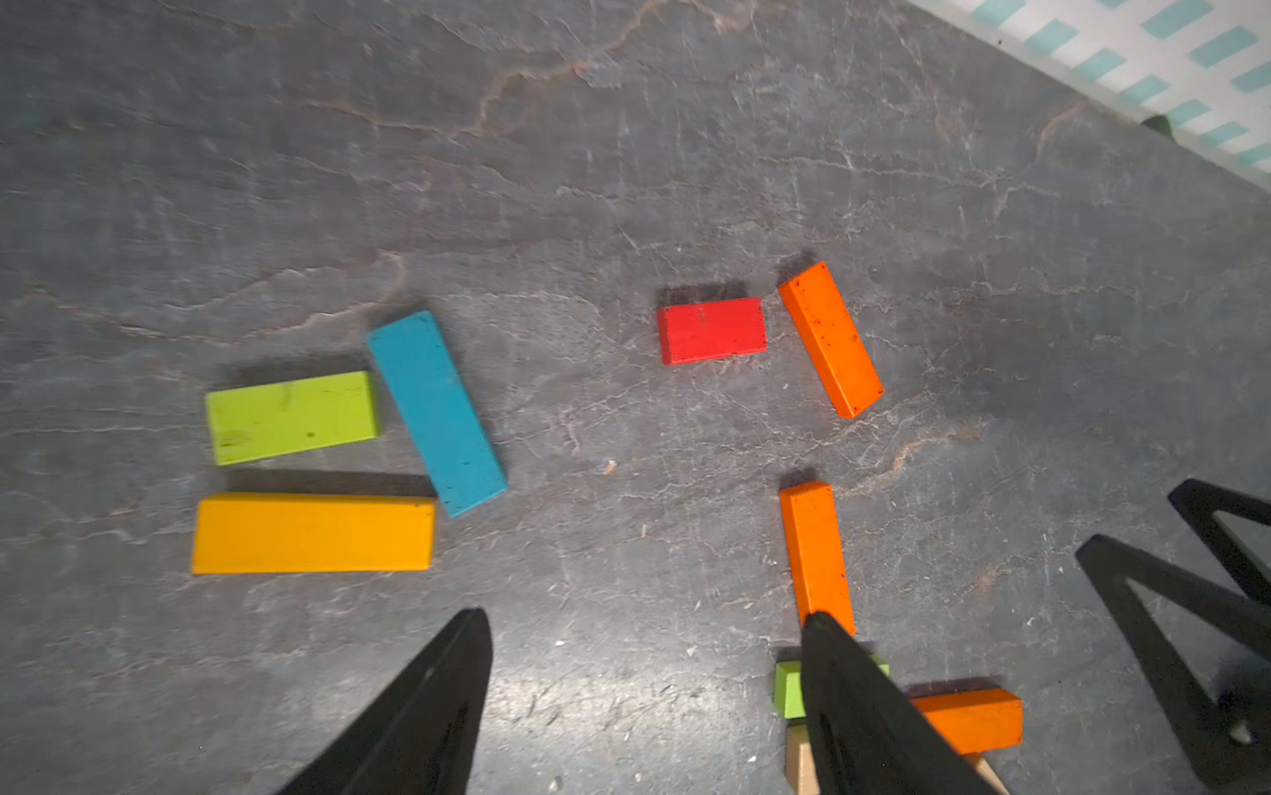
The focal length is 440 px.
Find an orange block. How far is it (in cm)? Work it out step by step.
Position in the image: (809, 293)
Edge pixels: (800, 273), (865, 408)
Size in the image = √((865 - 800)² + (408 - 273)²) = 150 px
True size ≈ 8.9 cm
Distance = focal length × true size / size in the image = 440 × 8.9 / 150 = 26.1 cm
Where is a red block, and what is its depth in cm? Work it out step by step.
Position in the image: (717, 329)
Edge pixels: (709, 303), (715, 357)
Size in the image = √((715 - 709)² + (357 - 303)²) = 54 px
True size ≈ 2.9 cm
Distance = focal length × true size / size in the image = 440 × 2.9 / 54 = 23.6 cm
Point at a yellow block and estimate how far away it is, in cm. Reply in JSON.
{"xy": [262, 534], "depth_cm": 18.8}
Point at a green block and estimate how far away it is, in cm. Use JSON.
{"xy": [284, 418], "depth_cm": 19.2}
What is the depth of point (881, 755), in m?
0.065
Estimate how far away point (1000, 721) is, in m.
0.300
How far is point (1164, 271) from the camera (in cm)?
39.0
